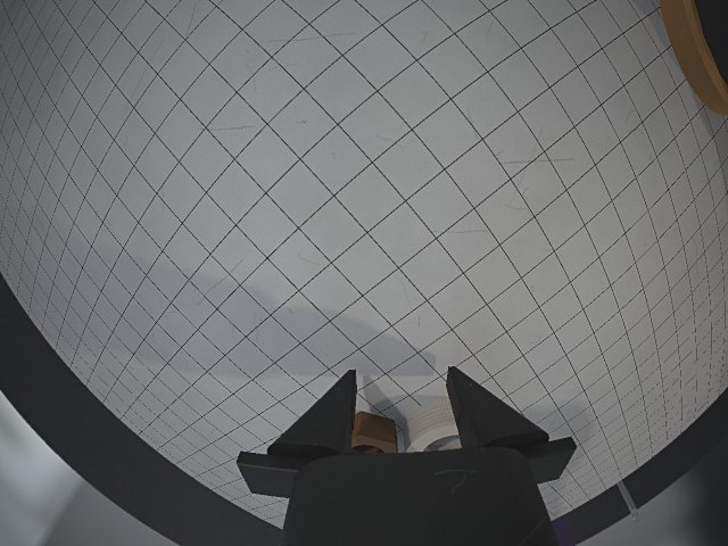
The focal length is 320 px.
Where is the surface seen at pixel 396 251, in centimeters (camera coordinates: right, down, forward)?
(1.3, -0.8, 12.5)

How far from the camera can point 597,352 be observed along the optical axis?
0.14 m

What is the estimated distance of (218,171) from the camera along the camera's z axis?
0.12 m

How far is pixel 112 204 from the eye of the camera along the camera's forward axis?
121 millimetres

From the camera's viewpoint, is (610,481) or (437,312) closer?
(437,312)

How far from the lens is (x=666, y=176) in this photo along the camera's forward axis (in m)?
0.10

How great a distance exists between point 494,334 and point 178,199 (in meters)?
0.15

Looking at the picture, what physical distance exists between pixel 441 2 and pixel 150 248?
161mm

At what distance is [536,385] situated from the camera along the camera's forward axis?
0.15m

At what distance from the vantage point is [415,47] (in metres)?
0.10

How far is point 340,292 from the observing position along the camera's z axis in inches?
5.20

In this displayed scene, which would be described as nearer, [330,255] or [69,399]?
[330,255]

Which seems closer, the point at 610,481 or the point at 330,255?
the point at 330,255

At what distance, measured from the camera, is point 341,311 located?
0.444ft

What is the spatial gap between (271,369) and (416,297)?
0.258 feet

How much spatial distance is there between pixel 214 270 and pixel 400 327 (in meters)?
0.09

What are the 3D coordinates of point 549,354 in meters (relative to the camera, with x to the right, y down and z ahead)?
(0.093, 0.041, 0.140)
